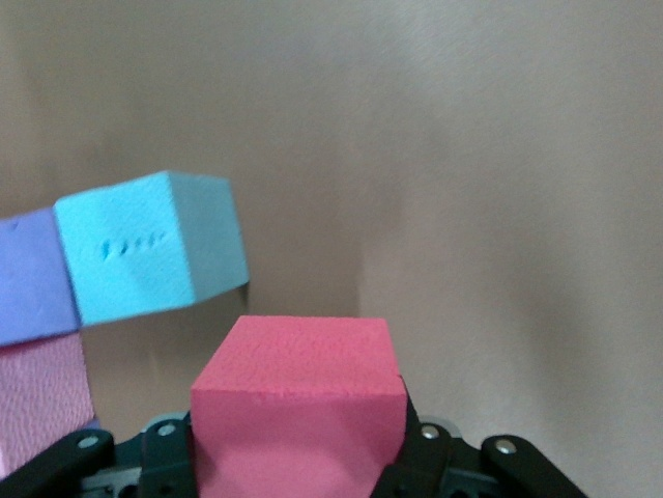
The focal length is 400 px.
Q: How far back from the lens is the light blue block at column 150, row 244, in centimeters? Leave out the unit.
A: 17.4
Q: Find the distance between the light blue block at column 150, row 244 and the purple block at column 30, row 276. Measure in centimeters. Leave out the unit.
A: 6.8
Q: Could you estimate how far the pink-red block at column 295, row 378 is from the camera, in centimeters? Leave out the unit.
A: 11.3
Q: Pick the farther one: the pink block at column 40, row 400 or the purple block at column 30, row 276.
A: pink block
